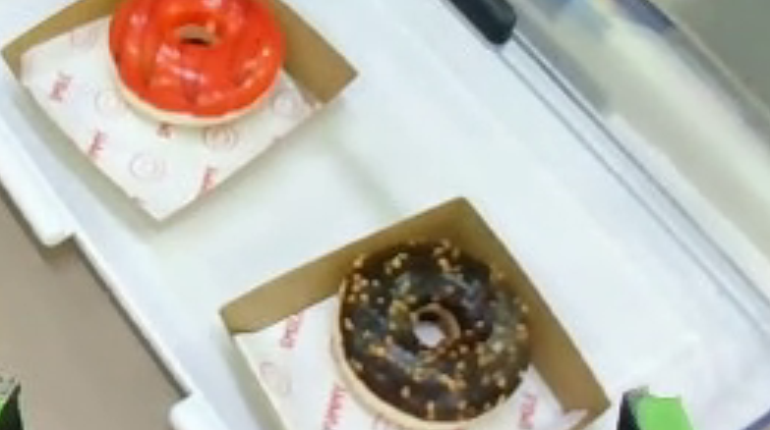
Operator: The chocolate donut at x=411, y=287 is where the red glazed donut at x=196, y=42 has to end up. Which way does it move, left or right?
Robot: Right.
Operator: To be placed on the chocolate donut at x=411, y=287, does the red glazed donut at x=196, y=42 have to go down or up in the frame?
Robot: Down.
Operator: At a 12 cm opening, is the chocolate donut at x=411, y=287 narrow enough for the gripper fingers?
Robot: Yes.
